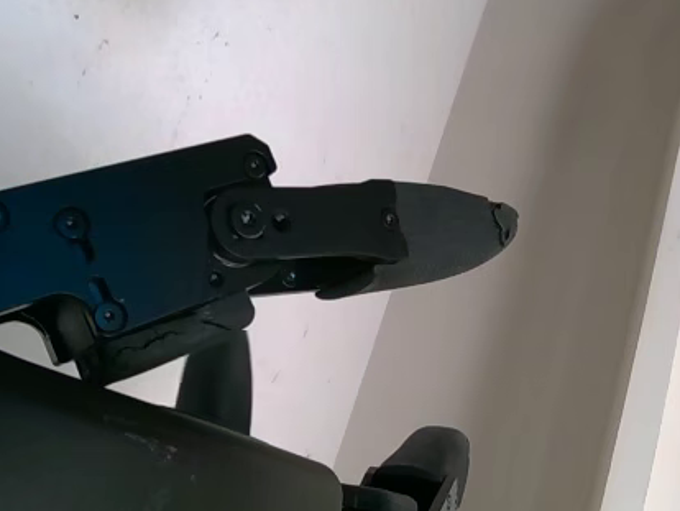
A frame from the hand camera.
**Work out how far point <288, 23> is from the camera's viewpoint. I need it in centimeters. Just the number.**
37.9

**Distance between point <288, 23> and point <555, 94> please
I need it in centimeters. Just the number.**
55.7

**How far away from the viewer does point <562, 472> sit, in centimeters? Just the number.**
71.9

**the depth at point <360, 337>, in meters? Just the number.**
0.636

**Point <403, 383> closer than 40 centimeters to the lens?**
No

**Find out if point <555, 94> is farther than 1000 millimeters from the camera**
No

